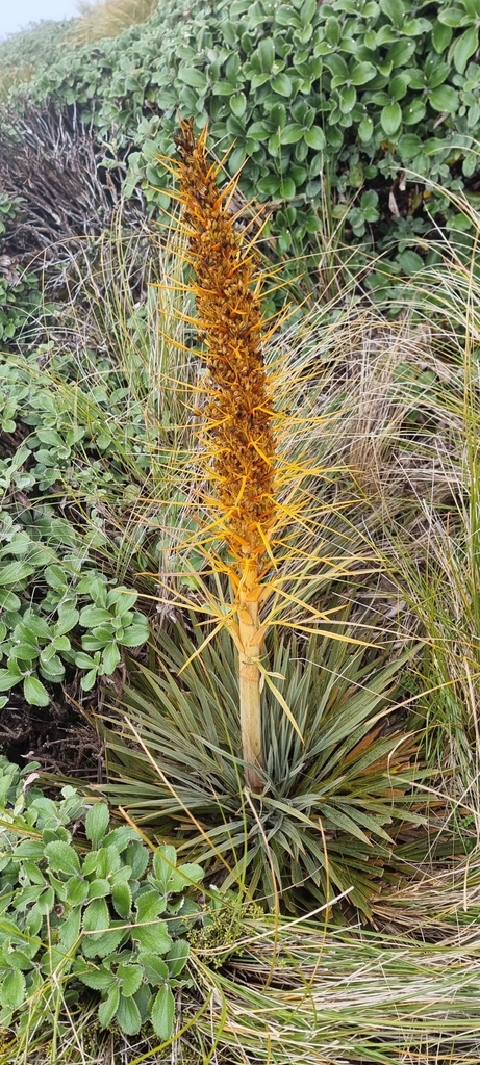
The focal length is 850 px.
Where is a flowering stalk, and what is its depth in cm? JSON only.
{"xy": [230, 414], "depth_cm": 95.4}
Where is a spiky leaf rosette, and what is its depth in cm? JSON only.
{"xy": [304, 778], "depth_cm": 143.3}
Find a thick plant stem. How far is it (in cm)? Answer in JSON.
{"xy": [250, 673], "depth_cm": 122.0}
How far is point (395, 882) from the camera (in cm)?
133.8
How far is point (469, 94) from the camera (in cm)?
193.7
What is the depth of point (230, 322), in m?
0.90
